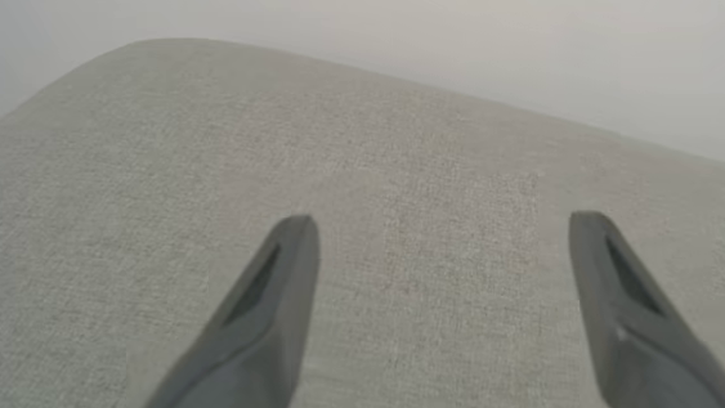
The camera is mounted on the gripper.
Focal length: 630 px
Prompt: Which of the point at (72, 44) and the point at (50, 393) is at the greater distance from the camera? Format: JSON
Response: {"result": "point at (72, 44)"}

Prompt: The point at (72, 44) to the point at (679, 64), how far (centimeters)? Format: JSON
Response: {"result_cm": 64.8}

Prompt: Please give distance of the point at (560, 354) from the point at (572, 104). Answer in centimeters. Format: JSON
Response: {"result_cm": 40.7}

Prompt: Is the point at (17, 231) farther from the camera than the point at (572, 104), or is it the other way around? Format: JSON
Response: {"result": "point at (572, 104)"}

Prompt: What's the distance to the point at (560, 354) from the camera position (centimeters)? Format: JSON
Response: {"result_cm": 28.6}

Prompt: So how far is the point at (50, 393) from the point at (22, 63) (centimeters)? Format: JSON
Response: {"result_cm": 61.0}

